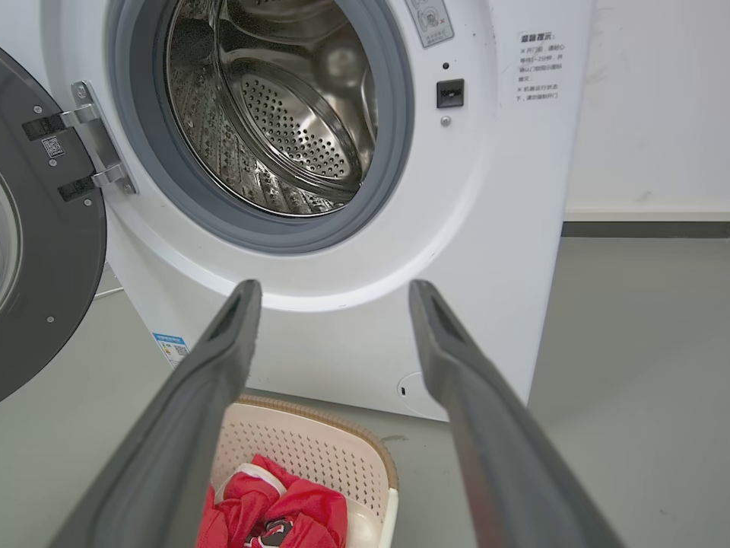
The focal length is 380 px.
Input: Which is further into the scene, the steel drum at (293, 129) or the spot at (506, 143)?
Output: The steel drum at (293, 129).
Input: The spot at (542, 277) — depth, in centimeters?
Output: 39.1 cm.
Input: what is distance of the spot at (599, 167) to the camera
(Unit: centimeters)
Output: 87.9 cm.
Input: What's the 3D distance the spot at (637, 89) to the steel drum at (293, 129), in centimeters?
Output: 69.5 cm.
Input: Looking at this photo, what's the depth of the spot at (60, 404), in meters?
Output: 0.722 m.
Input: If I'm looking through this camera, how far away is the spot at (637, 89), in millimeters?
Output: 779 mm.
